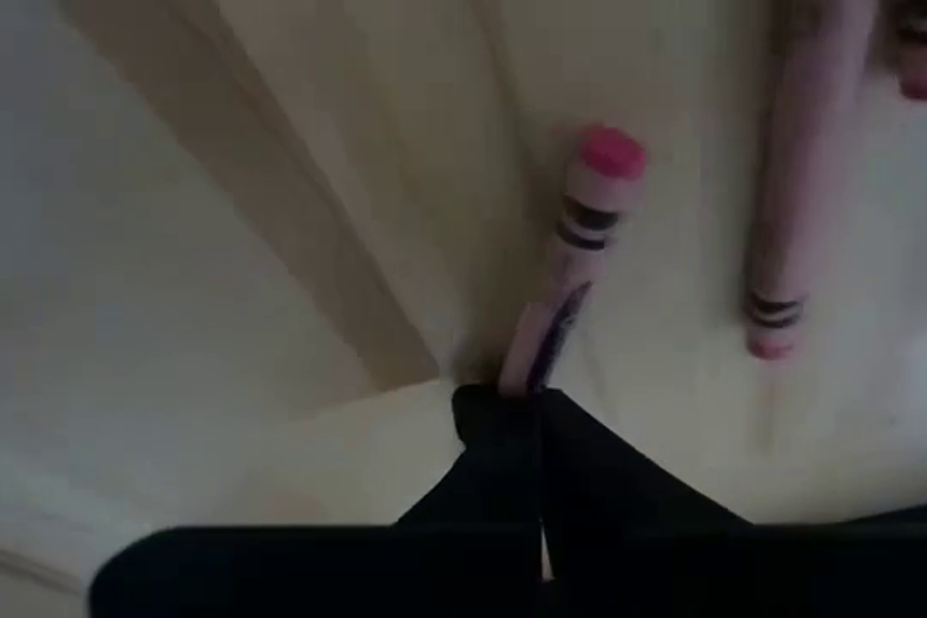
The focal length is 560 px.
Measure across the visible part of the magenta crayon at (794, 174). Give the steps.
True size ~ 1.1 cm
Endpoints: (767, 169), (839, 183)
Size in the image = sqrt((839 - 767)**2 + (183 - 169)**2) = 73 px
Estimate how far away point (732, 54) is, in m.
0.068
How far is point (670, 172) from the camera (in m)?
0.080
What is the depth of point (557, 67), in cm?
6.9
